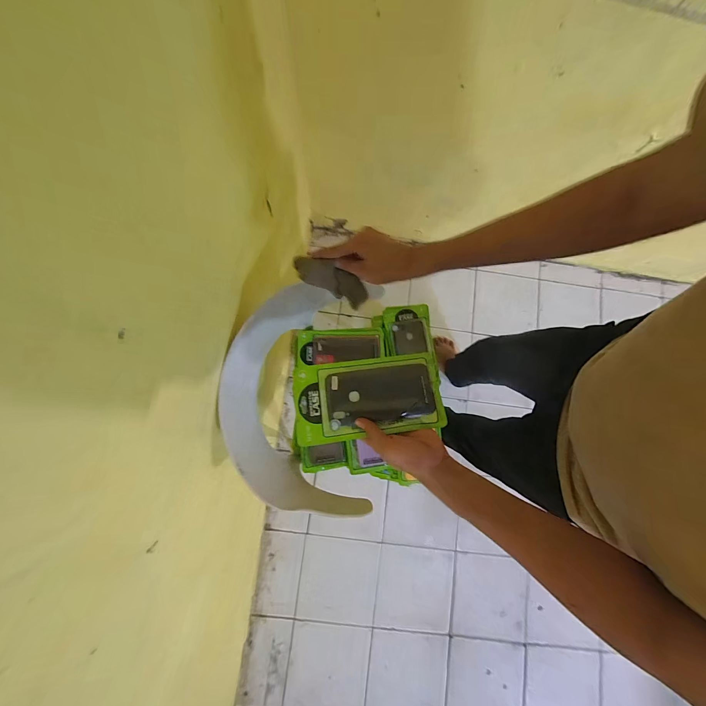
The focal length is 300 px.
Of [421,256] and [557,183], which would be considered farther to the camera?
[557,183]

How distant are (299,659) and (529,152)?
1852 mm

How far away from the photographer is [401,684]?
3.666 feet

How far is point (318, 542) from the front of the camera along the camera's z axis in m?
1.19

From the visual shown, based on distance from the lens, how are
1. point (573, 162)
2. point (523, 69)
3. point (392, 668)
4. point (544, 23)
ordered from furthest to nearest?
point (392, 668) > point (573, 162) > point (523, 69) > point (544, 23)

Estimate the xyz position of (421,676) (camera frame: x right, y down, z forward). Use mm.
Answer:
(250, 1183, 1113)

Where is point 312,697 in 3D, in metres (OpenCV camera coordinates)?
(-0.148, 1.247, 1.101)

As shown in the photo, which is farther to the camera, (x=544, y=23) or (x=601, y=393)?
(x=544, y=23)

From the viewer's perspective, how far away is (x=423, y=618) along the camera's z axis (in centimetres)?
114.5

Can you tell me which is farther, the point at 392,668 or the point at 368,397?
the point at 392,668

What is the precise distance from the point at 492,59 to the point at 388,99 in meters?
0.23

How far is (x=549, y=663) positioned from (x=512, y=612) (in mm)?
218

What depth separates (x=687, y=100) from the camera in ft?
2.24

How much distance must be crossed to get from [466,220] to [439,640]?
1584 millimetres

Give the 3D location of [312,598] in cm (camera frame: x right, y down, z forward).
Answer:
(-15.6, 94.1, 116.4)

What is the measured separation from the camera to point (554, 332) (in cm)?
64.3

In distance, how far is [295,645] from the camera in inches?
44.27

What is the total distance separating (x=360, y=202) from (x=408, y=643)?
64.07 inches

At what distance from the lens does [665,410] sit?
0.869 feet

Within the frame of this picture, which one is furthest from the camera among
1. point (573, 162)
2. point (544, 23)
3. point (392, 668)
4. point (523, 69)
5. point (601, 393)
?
point (392, 668)

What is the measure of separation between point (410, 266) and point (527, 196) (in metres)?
0.89

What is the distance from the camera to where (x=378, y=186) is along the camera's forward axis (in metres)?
1.02

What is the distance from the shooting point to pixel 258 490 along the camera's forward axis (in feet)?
1.79
